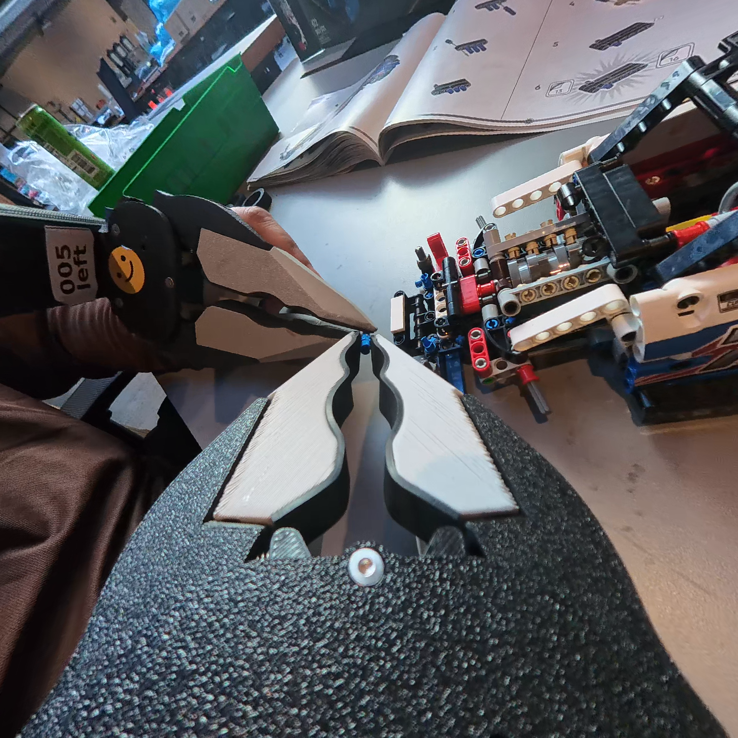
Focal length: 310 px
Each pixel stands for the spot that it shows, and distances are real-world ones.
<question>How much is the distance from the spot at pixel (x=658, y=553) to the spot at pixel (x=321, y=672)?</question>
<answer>Somewhere around 12.7 cm.</answer>
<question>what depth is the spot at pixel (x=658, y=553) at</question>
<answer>Roughly 10.6 cm from the viewpoint.</answer>
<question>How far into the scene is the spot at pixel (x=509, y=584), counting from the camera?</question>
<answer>5.0 cm or so.</answer>
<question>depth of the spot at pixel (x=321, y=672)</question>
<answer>Roughly 4.1 cm.</answer>
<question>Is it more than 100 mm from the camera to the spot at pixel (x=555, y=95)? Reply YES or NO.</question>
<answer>YES.</answer>
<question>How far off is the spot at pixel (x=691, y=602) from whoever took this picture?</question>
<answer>About 9.8 cm.</answer>
